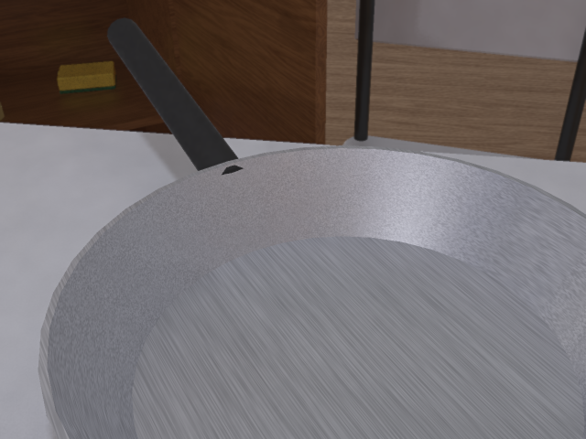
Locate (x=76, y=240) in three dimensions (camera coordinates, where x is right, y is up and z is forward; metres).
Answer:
(-0.120, -0.012, 0.370)

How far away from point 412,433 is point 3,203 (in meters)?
0.279

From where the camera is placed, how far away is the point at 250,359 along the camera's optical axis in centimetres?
29.0

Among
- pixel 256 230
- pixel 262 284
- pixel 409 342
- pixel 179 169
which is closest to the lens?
pixel 409 342

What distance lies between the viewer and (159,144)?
1.517 ft

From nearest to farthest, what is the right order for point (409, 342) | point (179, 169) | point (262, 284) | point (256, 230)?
point (409, 342) → point (262, 284) → point (256, 230) → point (179, 169)

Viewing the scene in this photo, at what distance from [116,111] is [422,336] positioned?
3.215ft

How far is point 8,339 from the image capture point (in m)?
0.308

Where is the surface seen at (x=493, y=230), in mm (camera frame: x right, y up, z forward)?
(100, -5, 335)

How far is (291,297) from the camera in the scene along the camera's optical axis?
0.323 m

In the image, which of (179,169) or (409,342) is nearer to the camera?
(409,342)

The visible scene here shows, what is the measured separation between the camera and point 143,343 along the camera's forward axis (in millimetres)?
298

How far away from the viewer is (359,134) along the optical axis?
4.352 ft

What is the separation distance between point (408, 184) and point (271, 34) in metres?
0.492

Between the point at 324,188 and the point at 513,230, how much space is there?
0.099 metres

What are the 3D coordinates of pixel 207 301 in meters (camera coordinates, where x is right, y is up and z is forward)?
(-0.041, -0.039, 0.321)

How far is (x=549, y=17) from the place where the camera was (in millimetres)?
1108

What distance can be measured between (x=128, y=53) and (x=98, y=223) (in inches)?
4.59

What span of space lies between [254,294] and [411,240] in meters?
0.091

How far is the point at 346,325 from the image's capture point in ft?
1.006

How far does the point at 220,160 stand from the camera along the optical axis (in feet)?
1.151

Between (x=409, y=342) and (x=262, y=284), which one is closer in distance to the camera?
(x=409, y=342)

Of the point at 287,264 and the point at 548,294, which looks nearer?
the point at 548,294
